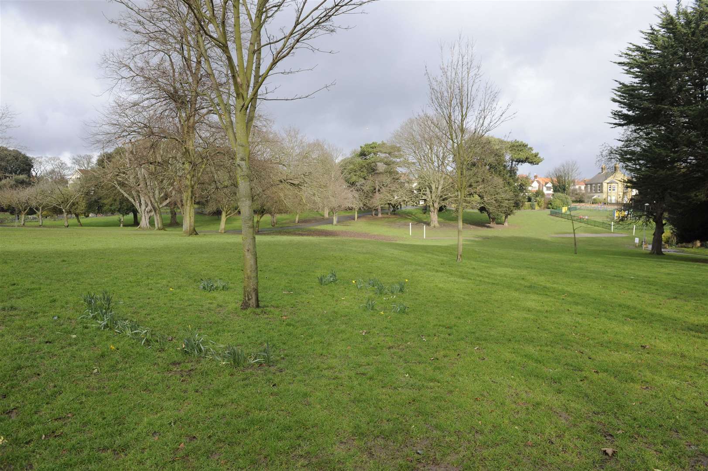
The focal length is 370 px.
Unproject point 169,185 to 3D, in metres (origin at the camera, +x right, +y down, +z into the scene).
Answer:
(-16.75, -4.59, 34.03)

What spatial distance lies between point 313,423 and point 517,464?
2.06 meters

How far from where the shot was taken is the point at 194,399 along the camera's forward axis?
434 cm

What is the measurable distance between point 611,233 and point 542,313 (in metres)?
51.4

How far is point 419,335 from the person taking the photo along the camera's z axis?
702 centimetres

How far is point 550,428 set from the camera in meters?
4.11

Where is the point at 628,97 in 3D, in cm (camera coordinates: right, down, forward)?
(1782, -894, 2428)

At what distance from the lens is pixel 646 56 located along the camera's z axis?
23.5m

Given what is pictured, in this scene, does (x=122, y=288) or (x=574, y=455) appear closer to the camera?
(x=574, y=455)

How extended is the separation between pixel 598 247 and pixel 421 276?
3132 centimetres

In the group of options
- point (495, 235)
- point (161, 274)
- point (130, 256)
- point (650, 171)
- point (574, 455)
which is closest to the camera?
point (574, 455)

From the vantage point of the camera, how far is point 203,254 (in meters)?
13.6

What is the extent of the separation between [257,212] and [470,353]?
32564 mm

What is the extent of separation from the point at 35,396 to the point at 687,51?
30569mm

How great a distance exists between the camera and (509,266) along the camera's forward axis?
16.0m

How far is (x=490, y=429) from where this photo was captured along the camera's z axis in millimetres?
4078

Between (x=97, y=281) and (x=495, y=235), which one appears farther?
(x=495, y=235)

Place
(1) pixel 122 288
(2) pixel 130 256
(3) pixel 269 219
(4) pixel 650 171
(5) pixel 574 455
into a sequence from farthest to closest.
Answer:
(3) pixel 269 219 > (4) pixel 650 171 > (2) pixel 130 256 > (1) pixel 122 288 > (5) pixel 574 455

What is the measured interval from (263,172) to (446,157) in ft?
85.4

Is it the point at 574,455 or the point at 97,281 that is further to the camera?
the point at 97,281

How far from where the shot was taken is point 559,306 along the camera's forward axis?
370 inches

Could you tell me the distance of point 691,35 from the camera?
20.7 m

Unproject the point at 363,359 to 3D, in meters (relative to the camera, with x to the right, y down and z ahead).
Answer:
(0.15, 1.93, 5.82)
